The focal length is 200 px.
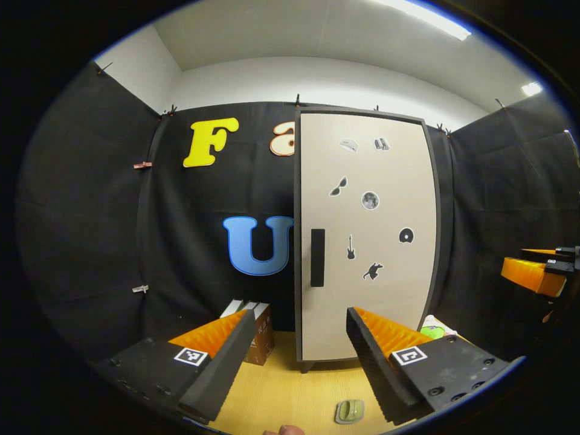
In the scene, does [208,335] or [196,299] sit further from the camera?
[196,299]

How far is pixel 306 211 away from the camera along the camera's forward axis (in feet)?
1.437

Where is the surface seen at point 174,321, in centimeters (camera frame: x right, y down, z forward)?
(-64.3, 64.2, 77.2)

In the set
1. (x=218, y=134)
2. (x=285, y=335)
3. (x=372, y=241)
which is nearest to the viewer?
(x=372, y=241)

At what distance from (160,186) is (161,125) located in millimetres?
496

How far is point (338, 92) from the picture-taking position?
0.929 meters

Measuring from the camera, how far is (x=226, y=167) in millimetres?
894

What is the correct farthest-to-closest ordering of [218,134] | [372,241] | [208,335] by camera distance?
[218,134] > [372,241] > [208,335]

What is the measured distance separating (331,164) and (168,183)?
850 mm

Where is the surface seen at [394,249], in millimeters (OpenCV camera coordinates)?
(244, 85, 402)

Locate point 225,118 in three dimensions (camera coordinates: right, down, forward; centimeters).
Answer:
(-36.7, -63.0, 90.7)

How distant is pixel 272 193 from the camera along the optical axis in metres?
0.897

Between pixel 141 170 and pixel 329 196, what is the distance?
1.011 meters

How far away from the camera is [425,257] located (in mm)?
385

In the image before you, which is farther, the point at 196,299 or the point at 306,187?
the point at 196,299

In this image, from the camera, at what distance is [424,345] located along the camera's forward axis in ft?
0.202

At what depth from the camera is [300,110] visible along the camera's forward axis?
462 mm

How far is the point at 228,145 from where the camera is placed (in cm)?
90.0

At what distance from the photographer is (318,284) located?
16.65 inches

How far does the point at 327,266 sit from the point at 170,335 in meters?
1.024

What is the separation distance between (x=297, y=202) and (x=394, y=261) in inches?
11.13

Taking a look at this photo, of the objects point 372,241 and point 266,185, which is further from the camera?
point 266,185

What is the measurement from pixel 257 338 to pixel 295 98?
1.312 meters
